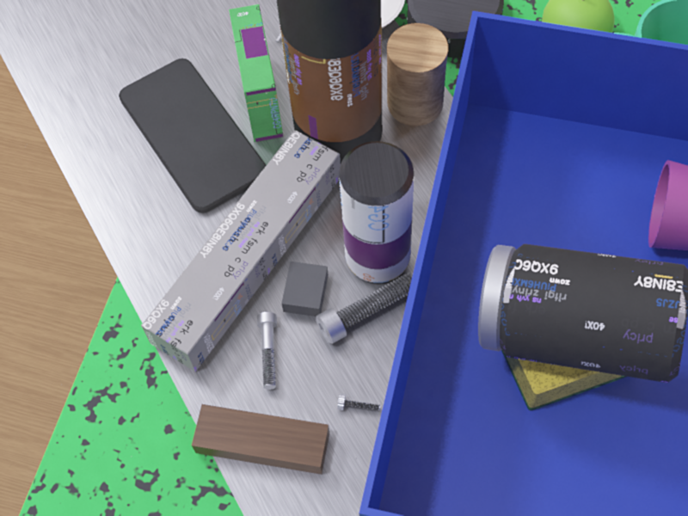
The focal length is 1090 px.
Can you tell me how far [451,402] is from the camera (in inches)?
32.63

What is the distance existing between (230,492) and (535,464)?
0.226 metres

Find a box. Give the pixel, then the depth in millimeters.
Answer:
(242, 251), 854 millimeters

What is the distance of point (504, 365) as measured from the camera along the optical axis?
33.11 inches

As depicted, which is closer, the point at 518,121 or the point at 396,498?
the point at 396,498

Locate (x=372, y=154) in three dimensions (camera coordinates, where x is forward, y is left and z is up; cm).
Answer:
(77.7, -2.0, 7.4)

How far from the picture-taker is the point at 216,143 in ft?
3.069

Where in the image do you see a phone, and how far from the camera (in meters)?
[192,134], 0.940 meters

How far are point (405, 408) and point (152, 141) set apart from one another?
0.320m

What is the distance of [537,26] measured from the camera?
84.0cm

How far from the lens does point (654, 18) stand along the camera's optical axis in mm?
917

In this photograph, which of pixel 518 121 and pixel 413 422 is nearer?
pixel 413 422

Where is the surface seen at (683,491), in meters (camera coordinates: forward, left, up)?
(0.792, -0.246, -0.169)

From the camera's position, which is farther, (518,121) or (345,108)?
(518,121)

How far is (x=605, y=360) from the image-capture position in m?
0.732

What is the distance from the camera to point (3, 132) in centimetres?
173.6

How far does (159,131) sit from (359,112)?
0.616 ft

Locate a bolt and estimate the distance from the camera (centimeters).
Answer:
(267,347), 84.4 centimeters

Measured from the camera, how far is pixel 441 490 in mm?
799

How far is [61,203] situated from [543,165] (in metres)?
0.963
